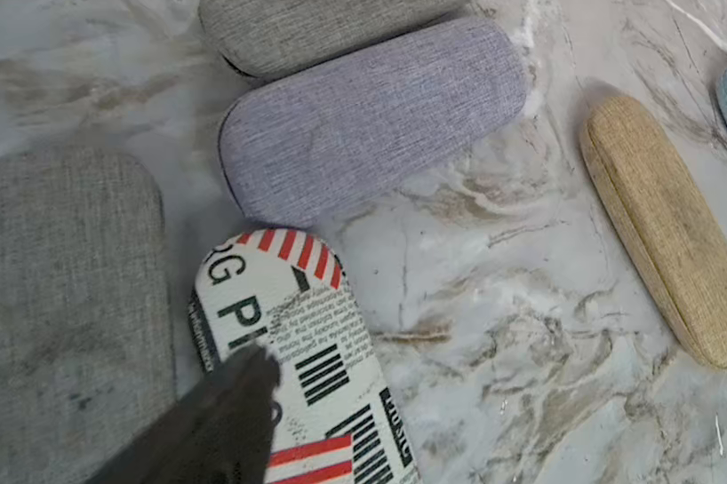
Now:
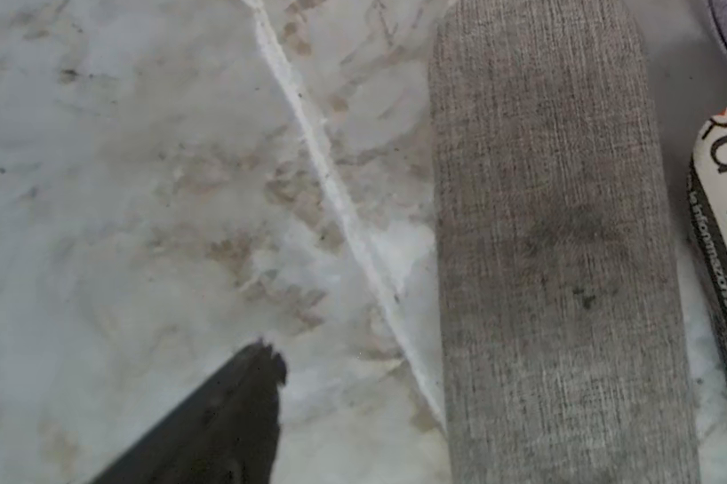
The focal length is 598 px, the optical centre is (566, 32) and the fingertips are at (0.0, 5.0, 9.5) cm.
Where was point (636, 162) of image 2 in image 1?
[140, 285]
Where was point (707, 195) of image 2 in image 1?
[201, 301]
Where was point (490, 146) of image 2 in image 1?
out of view
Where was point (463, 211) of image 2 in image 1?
out of view
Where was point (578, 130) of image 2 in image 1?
[87, 266]
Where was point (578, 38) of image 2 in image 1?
[95, 195]
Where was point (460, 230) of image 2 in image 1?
out of view
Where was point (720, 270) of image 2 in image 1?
[207, 354]
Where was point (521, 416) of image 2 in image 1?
out of view
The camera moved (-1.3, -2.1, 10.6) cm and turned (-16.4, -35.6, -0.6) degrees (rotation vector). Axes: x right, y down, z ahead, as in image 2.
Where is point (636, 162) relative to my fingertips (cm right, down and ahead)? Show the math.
Same point in image 1: (140, 285)
Lens distortion: small, but non-square pixels can throw off triangulation
Estimated depth ≈ 15.3 cm
Right of the camera ≈ 1.8 cm
Down from the camera ≈ 3.1 cm
Offset = (right, down, depth) - fingertips = (1.8, 3.1, 15.3) - (0.0, 5.0, 9.5) = (1.8, -1.9, 5.8) cm
Would closing now pinch that exact spot? no
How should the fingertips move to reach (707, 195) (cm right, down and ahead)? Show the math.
Same point in image 1: (201, 301)
Lens distortion: small, but non-square pixels can throw off triangulation
Estimated depth ≈ 15.4 cm
Right of the camera ≈ 3.6 cm
Down from the camera ≈ 3.9 cm
Offset = (right, down, depth) - fingertips = (3.6, 3.9, 15.4) - (0.0, 5.0, 9.5) = (3.6, -1.1, 5.9) cm
Would closing now pinch that exact spot? no
